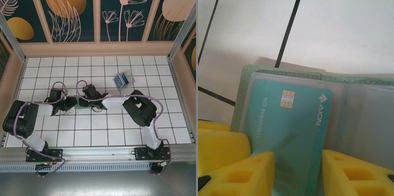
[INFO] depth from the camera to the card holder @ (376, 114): 3.6 inches.
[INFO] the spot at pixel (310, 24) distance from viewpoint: 4.6 inches.
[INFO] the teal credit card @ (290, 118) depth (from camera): 3.8 inches.
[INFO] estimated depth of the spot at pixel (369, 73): 3.7 inches.
